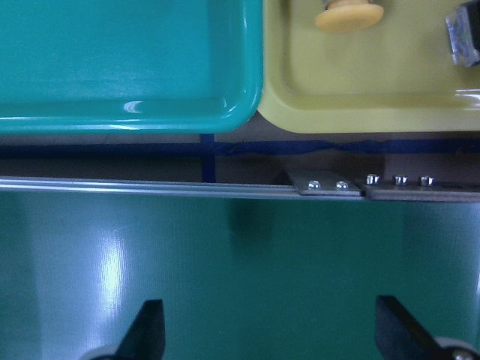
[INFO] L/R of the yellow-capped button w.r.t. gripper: right
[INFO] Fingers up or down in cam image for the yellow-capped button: up
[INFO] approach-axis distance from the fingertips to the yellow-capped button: 55 mm
